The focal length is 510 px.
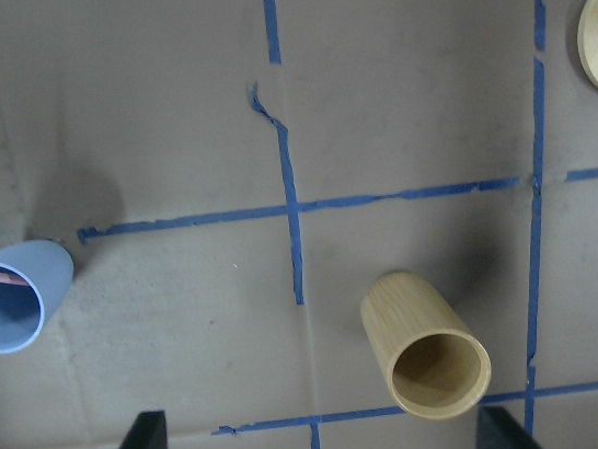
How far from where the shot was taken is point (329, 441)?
55.6 cm

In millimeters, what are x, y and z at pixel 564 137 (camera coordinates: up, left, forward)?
(82, -249, 482)

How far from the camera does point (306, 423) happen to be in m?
0.548

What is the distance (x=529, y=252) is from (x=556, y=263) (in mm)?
32

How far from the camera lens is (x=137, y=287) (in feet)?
1.631

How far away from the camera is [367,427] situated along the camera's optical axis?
1.816 ft

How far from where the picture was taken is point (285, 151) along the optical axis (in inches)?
18.53

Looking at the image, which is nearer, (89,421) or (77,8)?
(77,8)

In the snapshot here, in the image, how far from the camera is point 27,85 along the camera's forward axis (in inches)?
17.45

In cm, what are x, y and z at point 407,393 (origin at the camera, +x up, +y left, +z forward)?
(-14.1, -9.0, 42.1)

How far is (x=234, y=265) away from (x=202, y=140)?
0.409 feet

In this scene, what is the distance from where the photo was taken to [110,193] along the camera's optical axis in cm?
47.1

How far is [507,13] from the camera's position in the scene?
0.451 meters

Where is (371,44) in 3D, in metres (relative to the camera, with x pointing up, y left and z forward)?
(0.159, -0.064, 0.451)

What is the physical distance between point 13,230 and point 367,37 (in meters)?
0.374

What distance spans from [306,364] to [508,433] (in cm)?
41.4

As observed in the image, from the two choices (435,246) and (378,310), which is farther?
(435,246)

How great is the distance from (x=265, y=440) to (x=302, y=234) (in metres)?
0.239

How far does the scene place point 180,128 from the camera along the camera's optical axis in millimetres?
460

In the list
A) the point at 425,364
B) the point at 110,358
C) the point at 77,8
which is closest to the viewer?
the point at 77,8

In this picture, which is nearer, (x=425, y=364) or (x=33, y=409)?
(x=425, y=364)

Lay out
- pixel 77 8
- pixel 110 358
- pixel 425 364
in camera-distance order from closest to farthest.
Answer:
pixel 77 8 → pixel 425 364 → pixel 110 358

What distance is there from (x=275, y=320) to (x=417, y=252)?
0.519ft
